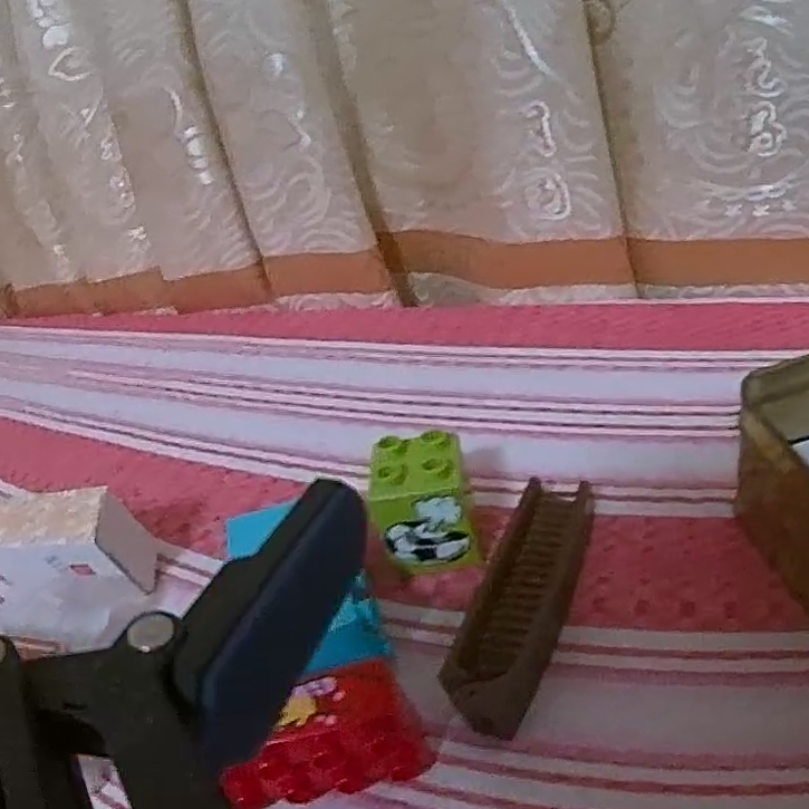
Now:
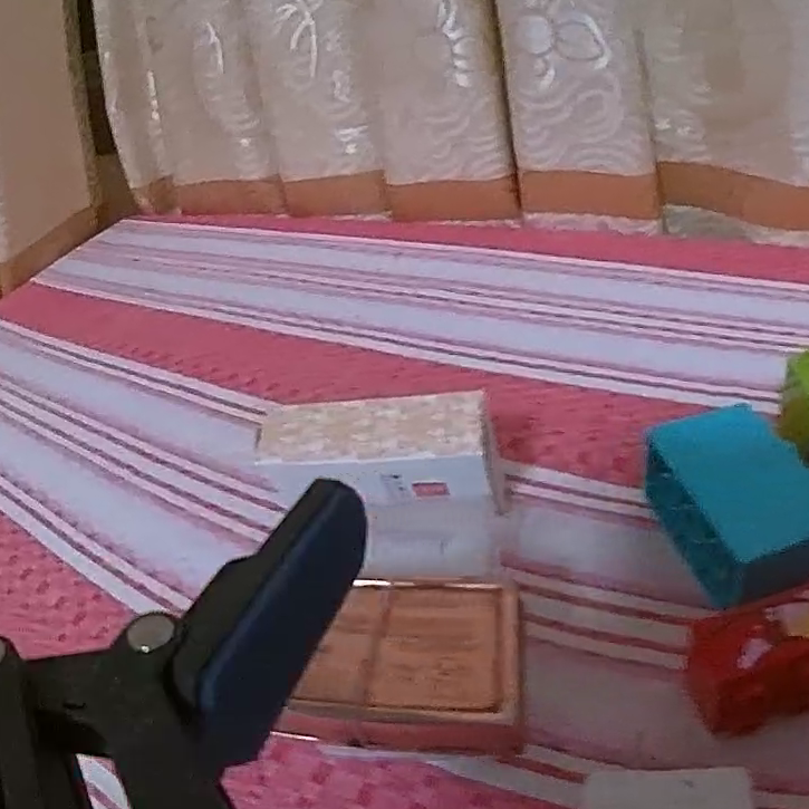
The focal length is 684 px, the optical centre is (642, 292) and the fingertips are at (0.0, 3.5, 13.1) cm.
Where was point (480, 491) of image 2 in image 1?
[114, 573]
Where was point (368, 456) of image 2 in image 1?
[28, 542]
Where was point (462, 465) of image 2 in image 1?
[87, 551]
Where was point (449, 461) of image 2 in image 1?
[76, 547]
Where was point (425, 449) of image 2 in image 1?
[60, 536]
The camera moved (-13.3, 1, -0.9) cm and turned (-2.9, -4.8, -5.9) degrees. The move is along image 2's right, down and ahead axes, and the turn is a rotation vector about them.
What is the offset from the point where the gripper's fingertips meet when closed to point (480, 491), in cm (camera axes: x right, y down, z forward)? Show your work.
In image 1: (114, 573)
Lens distortion: too large to triangulate
Estimated depth ≈ 20.4 cm
Right of the camera ≈ -5.1 cm
Down from the camera ≈ 6.3 cm
From the fingertips = (right, down, depth) − fingertips = (-5.1, 6.3, 20.4) − (0.0, 3.5, 13.1) = (-5.1, 2.8, 7.3) cm
Would closing now pinch that exact spot? no
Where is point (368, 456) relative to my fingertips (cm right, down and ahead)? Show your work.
In image 1: (28, 542)
Lens distortion: too large to triangulate
Estimated depth ≈ 18.9 cm
Right of the camera ≈ -8.2 cm
Down from the camera ≈ 4.9 cm
From the fingertips = (right, down, depth) − fingertips = (-8.2, 4.9, 18.9) − (0.0, 3.5, 13.1) = (-8.2, 1.4, 5.8) cm
Would closing now pinch that exact spot? no
